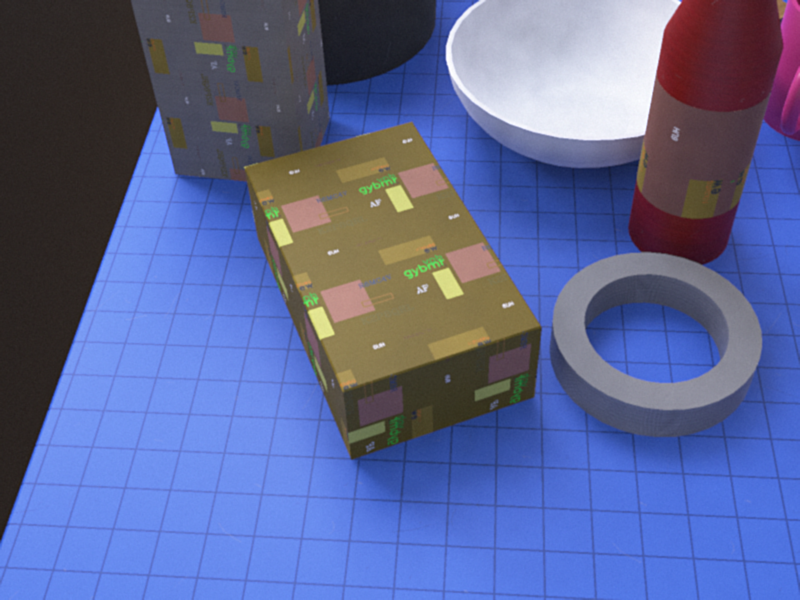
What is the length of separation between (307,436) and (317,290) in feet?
0.254

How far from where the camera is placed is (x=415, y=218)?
0.572m

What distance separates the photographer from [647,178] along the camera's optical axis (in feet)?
1.953

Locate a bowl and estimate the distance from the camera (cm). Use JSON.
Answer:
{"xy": [560, 75], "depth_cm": 74.0}

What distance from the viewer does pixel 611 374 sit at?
0.541 meters

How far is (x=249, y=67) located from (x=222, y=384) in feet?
0.610

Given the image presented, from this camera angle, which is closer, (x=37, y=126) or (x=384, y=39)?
(x=384, y=39)

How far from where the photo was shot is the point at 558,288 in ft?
2.015

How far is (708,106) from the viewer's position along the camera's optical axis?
0.535 m

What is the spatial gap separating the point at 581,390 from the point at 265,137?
254mm

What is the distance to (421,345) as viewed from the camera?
0.512 m

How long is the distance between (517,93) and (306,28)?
0.549 feet

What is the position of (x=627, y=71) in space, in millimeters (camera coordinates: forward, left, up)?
(732, -158, 159)

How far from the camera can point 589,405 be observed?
54.9cm

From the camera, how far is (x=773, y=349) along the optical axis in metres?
0.579

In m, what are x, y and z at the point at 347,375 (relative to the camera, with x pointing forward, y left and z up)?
(0.502, 0.025, -0.036)

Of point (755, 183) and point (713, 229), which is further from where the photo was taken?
point (755, 183)

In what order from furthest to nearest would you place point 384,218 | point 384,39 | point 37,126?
point 37,126 > point 384,39 > point 384,218
